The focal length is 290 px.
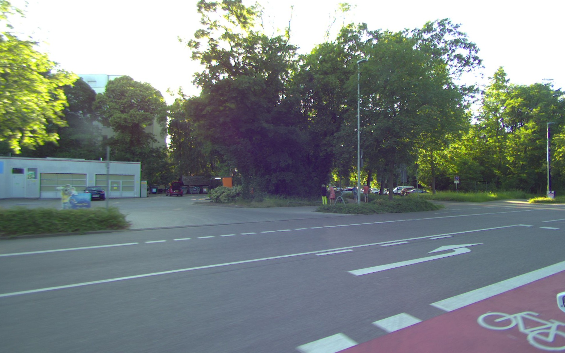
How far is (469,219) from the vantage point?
12.0 metres

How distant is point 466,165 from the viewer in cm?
5313

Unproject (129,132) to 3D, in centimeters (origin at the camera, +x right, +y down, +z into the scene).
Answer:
(-2438, -681, 4728)

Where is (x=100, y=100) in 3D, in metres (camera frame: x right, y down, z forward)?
(-28.64, -11.48, 46.83)

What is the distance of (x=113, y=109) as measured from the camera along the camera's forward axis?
4586 cm

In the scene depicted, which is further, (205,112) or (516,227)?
(205,112)

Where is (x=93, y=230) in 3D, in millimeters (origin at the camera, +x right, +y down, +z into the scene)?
(-6299, 1740, 9901)

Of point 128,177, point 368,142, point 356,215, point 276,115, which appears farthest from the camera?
point 128,177

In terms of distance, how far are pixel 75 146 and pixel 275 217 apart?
49.2 metres

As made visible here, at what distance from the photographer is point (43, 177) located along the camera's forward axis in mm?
31628

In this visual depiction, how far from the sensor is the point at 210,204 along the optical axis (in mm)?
20559

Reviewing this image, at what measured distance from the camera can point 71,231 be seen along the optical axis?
9.58m

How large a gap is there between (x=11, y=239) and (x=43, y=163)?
29051 millimetres

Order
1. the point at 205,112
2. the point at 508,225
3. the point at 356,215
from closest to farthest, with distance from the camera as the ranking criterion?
the point at 508,225 < the point at 356,215 < the point at 205,112

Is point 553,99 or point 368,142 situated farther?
point 553,99

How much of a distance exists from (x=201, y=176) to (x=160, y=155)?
28.7 ft

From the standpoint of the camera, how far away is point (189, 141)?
49961mm

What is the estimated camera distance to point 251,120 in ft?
71.7

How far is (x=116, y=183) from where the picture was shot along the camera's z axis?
35.0 m

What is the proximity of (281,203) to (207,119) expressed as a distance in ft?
24.8

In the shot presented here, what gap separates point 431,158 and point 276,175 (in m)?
30.5

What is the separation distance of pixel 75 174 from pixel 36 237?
29.3 metres

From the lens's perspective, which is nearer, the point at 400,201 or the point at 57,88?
the point at 57,88
